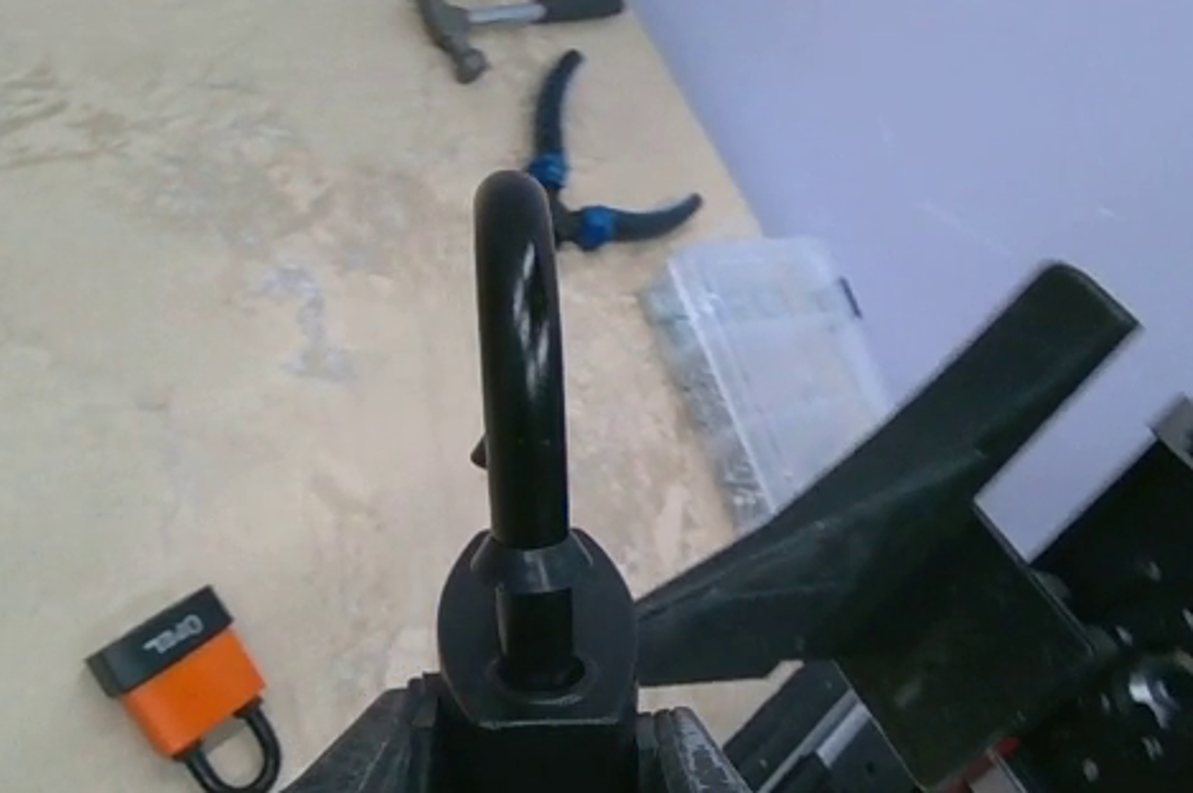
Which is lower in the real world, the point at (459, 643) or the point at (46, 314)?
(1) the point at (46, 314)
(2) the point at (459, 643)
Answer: 1
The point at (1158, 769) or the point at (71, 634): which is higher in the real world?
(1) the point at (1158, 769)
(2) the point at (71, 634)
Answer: 1
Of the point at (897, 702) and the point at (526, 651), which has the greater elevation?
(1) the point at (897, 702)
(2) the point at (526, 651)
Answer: 2
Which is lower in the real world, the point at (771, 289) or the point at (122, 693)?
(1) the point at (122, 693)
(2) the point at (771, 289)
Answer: 1
